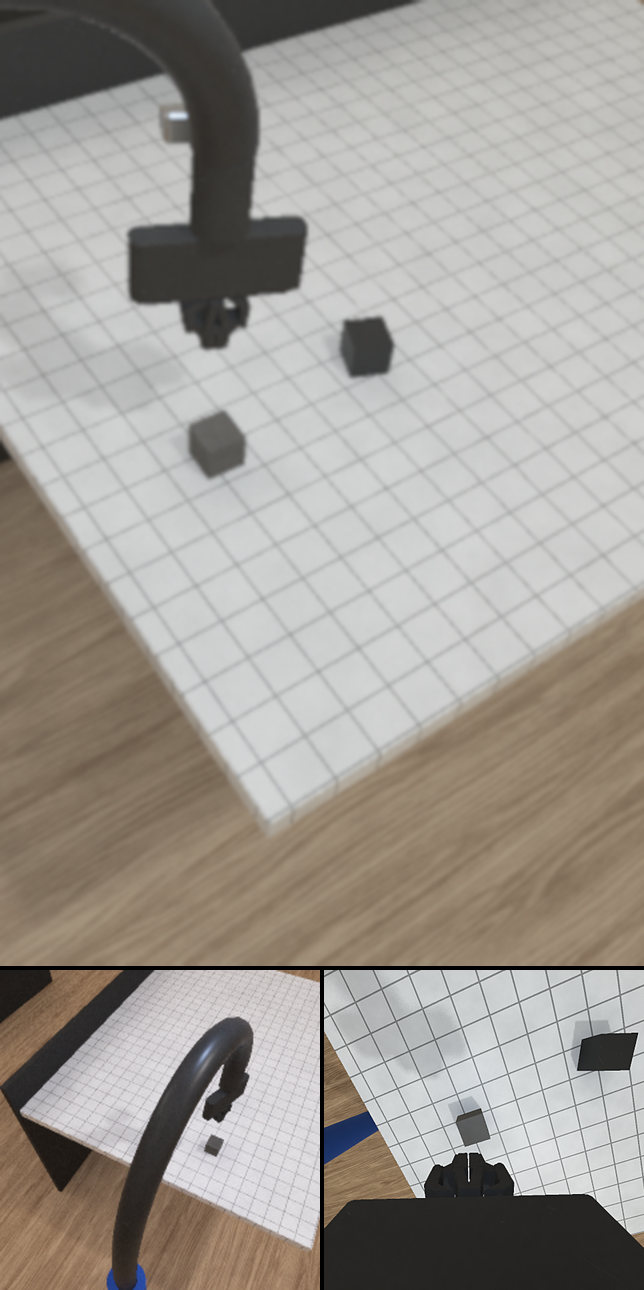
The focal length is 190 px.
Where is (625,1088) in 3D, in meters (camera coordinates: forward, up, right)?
(0.305, 0.064, 0.213)

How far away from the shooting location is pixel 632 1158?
34.4cm

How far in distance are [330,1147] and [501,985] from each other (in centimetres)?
52.9

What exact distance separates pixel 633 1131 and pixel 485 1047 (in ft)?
0.902

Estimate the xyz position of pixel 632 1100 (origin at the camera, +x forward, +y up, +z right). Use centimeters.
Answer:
(31.2, 4.6, 22.8)

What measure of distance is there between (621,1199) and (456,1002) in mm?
435

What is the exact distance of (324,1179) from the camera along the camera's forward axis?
988 millimetres

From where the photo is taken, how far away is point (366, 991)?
0.239 meters

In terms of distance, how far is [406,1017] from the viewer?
0.828 feet

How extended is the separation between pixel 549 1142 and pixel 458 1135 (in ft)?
0.505

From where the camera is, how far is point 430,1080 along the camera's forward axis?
0.281 metres

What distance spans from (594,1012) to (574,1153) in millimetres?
210

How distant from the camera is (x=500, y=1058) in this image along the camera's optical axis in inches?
10.97

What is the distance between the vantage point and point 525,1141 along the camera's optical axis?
32.2 centimetres

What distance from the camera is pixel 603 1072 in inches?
11.64

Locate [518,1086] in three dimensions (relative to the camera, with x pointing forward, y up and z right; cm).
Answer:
(29.3, 6.8, 5.1)

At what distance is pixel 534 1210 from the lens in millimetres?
92
